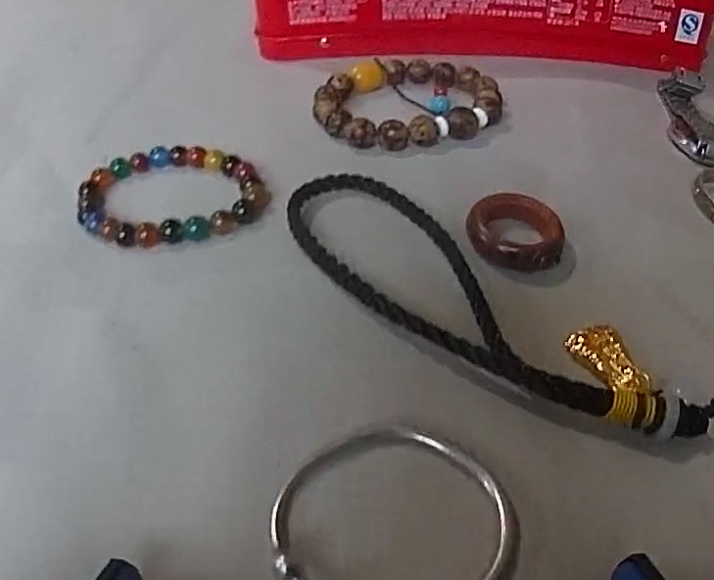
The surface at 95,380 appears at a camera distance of 142 mm.
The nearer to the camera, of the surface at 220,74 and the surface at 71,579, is the surface at 71,579.
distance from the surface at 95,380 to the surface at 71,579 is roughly 53 mm
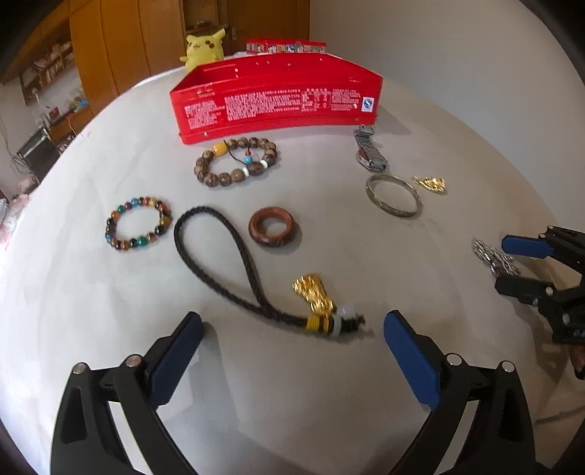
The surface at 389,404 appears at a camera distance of 84 mm.
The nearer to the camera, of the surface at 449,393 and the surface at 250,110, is the surface at 449,393.
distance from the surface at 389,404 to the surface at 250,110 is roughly 272 mm
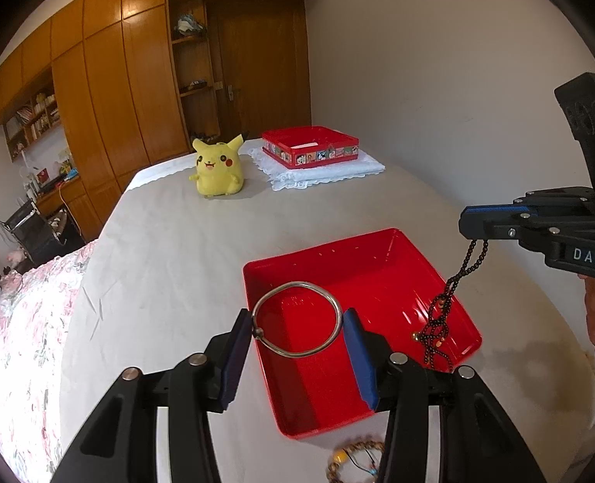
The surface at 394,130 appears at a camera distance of 1340 mm.
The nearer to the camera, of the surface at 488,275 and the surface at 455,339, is the surface at 455,339.
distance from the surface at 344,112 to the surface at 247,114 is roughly 1073 mm
